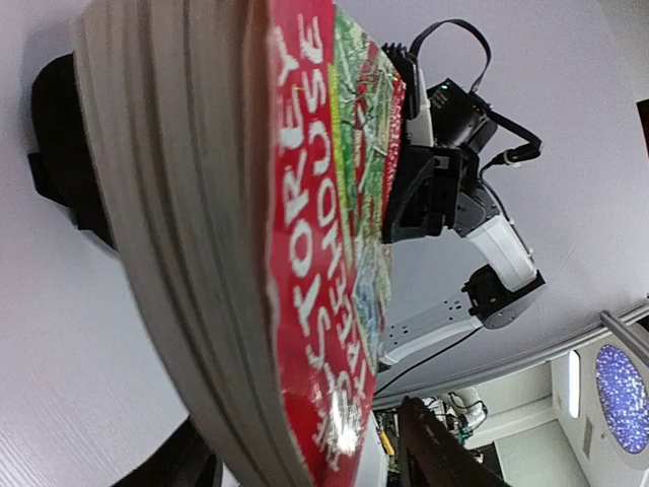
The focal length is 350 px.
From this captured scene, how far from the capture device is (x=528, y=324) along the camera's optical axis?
74.1cm

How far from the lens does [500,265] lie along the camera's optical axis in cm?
43.1

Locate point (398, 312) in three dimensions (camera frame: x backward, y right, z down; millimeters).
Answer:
(-813, 200, 184)

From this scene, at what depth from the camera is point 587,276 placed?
68.0 cm

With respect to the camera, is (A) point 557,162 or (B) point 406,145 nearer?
(B) point 406,145

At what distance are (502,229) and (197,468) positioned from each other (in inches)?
16.25

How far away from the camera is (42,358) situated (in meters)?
0.200

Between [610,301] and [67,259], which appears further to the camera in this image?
[610,301]

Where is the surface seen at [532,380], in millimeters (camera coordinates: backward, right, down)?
(-4658, 3635, 2405)

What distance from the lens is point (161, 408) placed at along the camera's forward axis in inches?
11.82

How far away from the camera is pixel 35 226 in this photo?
23.0cm

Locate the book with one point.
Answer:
[325,254]

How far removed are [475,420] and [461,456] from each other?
91.03 inches

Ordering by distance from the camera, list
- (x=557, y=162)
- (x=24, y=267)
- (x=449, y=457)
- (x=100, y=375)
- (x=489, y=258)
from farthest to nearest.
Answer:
(x=557, y=162), (x=489, y=258), (x=100, y=375), (x=24, y=267), (x=449, y=457)

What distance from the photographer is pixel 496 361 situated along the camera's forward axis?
782mm

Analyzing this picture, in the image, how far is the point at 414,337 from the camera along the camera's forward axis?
574 millimetres

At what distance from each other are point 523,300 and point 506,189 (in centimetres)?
32.3

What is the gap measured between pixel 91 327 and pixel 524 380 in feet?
20.323
